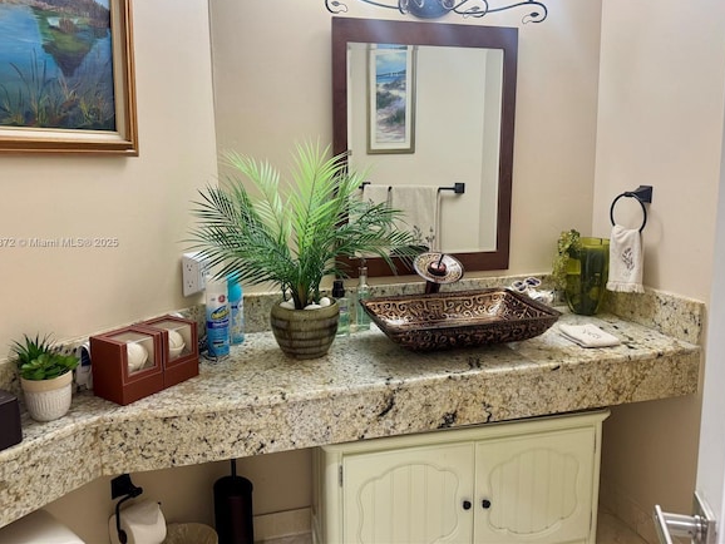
1. Would a 0.09 m slot accommodate the tan ceramic planter near (x=305, y=330) widthwise?
no
2. Find the true width of the green glass vase near (x=587, y=276). (in m) Number only.
0.13
3. The blue spray bottle near (x=236, y=310) and the green glass vase near (x=587, y=276): distance? (in m) Number only.
1.10
4. Looking at the white hand towel near (x=626, y=261), how wide is it? (in m) Number only.
0.10
5. From end to end, how long is the white hand towel near (x=626, y=261)? (in m) Number only.
0.19
